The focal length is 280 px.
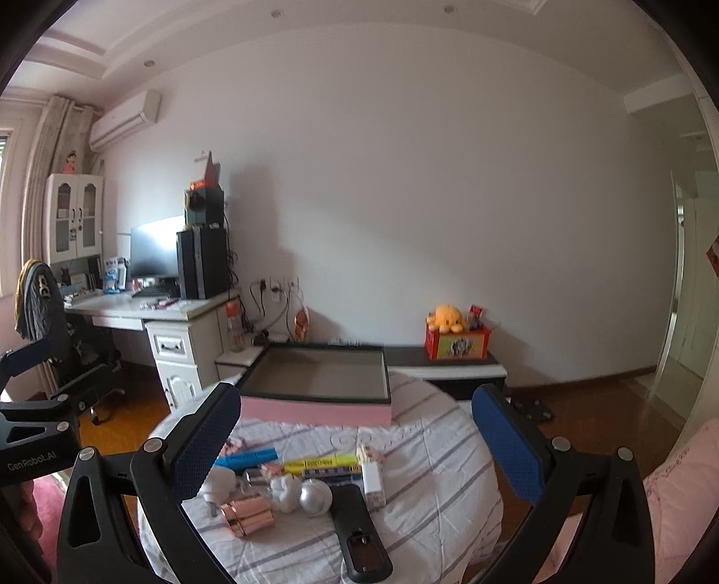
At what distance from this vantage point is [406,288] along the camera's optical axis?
149.8cm

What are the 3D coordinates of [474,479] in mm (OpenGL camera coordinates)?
(163, -233, -298)

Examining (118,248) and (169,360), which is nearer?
(169,360)

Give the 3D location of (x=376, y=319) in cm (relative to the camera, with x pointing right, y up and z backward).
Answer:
(12.7, -6.4, -154.7)

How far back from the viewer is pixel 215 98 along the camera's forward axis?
4.202 ft

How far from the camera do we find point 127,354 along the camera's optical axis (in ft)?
5.908

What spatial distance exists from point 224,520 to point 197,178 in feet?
4.875

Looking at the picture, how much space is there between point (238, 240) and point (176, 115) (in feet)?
3.786

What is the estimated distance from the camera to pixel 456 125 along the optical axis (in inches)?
50.01

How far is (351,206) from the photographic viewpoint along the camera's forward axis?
4.657 feet

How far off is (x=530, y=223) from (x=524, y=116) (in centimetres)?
73.4

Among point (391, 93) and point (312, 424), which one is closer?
point (312, 424)

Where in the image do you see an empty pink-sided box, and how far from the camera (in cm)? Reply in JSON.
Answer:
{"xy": [315, 411], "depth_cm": 43.1}

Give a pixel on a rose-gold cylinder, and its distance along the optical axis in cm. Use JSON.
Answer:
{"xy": [247, 517], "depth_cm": 21.9}

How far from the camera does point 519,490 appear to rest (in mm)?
65

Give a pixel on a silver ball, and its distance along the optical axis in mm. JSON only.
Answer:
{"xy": [315, 497], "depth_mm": 255}

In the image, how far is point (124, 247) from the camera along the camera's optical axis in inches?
61.67

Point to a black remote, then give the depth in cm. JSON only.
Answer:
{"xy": [360, 535], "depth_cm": 22.1}

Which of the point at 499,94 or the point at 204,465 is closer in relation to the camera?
the point at 204,465

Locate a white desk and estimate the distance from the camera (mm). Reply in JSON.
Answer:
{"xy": [180, 315], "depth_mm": 1045}

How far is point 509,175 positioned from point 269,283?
5.100 feet

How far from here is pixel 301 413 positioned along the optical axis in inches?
17.05

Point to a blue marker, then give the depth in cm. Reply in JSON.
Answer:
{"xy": [245, 458], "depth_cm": 31.8}
